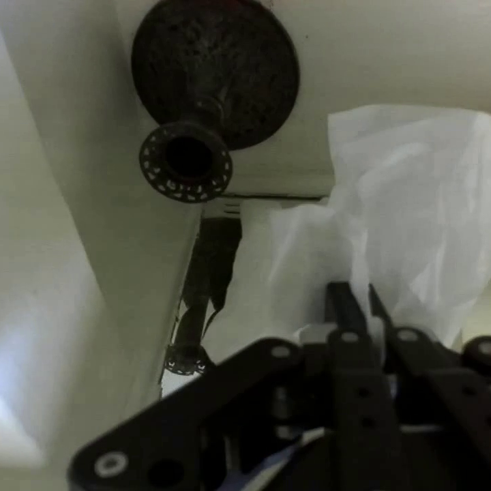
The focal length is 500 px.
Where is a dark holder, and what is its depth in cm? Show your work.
Location: (215, 67)
Opposite edges: (142, 101), (294, 101)
Size in pixels = 294 - 142 = 152 px
Physical size: about 9.1 cm
Distance from the camera = focal length * physical size / size in pixels = 500 * 9.1 / 152 = 29.9 cm
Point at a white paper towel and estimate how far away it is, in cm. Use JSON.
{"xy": [446, 183], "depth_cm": 16.3}
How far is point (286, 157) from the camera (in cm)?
32.7
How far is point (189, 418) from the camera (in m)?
0.095
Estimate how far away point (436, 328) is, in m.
0.158
